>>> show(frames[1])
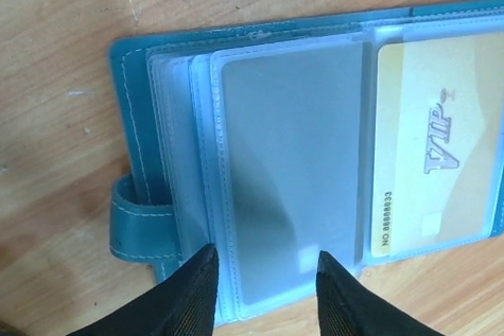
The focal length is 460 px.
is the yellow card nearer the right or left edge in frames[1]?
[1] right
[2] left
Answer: [1]
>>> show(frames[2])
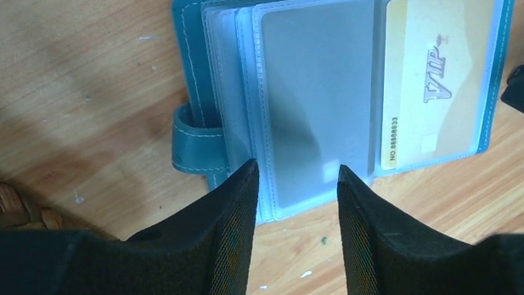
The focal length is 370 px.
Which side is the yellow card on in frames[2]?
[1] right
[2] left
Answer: [1]
